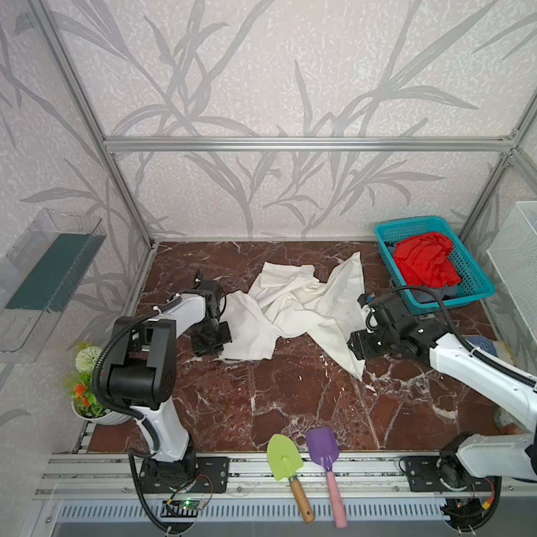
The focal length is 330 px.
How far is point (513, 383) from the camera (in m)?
0.472
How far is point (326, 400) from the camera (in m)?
0.866
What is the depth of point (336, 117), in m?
0.942
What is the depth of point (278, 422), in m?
0.832
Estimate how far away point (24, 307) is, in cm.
65.3
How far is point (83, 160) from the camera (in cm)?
91.4
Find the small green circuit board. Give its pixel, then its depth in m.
(182, 508), 0.721 m
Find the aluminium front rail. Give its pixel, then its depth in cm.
(59, 475), 76.3 cm
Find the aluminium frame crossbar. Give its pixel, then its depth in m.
(480, 144), 0.974 m
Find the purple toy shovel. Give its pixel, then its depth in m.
(322, 442), 0.790 m
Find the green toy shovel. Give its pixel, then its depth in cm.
(284, 462), 76.3 cm
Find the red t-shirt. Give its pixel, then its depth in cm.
(422, 262), 103.1 cm
